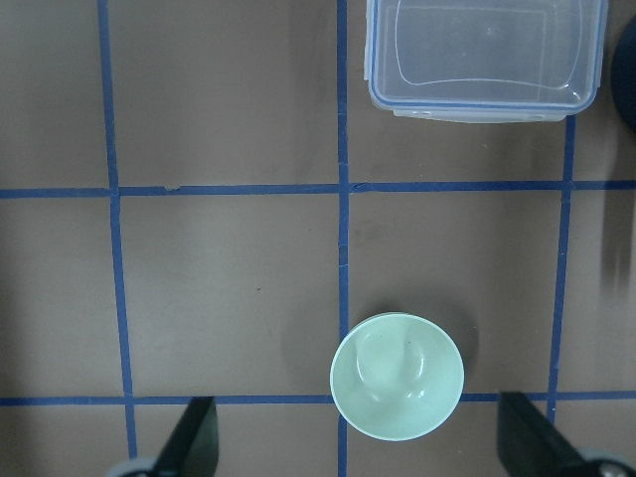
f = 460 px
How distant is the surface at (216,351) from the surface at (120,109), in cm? 27.9 cm
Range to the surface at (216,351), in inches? 20.4 in
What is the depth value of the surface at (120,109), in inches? 19.0 in
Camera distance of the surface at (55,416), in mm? 532 mm
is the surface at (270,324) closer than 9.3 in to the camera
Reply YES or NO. NO
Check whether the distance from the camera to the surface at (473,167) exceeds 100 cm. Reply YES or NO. NO
